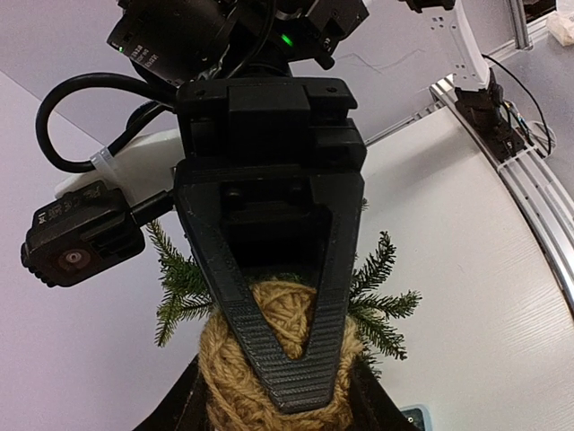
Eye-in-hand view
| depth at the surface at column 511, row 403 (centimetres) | 29.7 |
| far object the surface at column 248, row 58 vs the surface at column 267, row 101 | surface at column 248, row 58 |
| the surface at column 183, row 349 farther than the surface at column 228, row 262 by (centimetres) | 55.5 |
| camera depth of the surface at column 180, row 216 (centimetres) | 9.4 |
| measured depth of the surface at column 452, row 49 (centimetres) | 36.9 |
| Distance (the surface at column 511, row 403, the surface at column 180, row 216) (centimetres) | 51.5 |
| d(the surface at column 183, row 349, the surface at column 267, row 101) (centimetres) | 69.2 |
